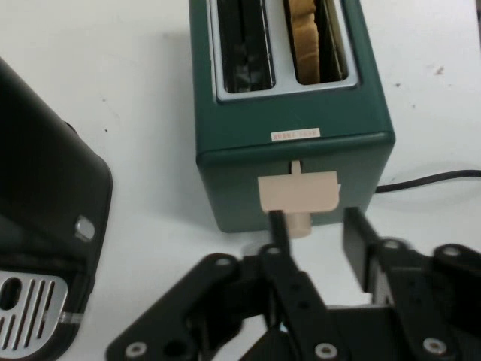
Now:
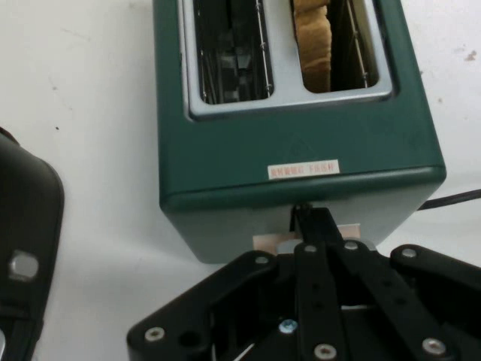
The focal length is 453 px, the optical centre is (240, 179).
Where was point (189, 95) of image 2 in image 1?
[216, 87]
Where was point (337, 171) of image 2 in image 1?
[319, 135]
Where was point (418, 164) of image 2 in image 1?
[375, 130]
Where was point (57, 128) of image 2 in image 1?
[106, 130]
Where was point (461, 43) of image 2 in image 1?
[431, 61]
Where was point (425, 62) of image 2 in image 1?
[401, 77]
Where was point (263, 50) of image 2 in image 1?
[268, 59]
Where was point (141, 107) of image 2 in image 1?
[172, 114]
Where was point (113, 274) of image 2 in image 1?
[151, 242]
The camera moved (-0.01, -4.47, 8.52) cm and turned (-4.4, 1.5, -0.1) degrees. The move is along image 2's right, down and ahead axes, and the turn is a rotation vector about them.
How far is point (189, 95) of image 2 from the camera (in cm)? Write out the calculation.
Same point in image 1: (216, 87)
Lens distortion: small
Without the rotation = (216, 87) rotated by (4.4, -1.5, 0.1) degrees = (204, 50)
Parallax in y = 50 - 95 = -45 px
Pixels from centre = 50 - 179 = -129 px
Depth = (focal length * move down - pixels from centre * move ahead) / parallax = (453 * (-4.47) - (-129) * 8.52) / (-45) = (-2024.91 - (-1099.08)) / (-45) = -925.83 / (-45) = 20.6 cm
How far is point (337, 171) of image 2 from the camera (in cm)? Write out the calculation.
Same point in image 1: (319, 135)
Lens distortion: small
Without the rotation = (319, 135) rotated by (4.4, -1.5, 0.1) degrees = (308, 100)
Parallax in y = 100 - 171 = -71 px
Pixels from centre = 100 - 179 = -79 px
Depth = (focal length * move down - pixels from centre * move ahead) / parallax = (453 * (-4.47) - (-79) * 8.52) / (-71) = (-2024.91 - (-673.08)) / (-71) = -1351.83 / (-71) = 19.0 cm
